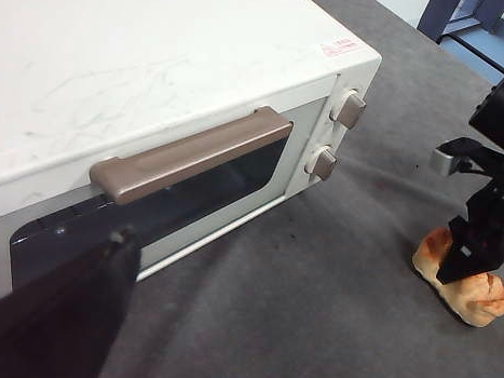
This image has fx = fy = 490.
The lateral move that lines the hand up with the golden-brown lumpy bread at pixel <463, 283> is 14.0 centimeters right.
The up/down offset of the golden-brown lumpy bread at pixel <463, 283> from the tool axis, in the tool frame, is 25.5 centimeters down.
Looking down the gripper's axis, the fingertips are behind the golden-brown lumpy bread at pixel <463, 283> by 30.3 centimeters.
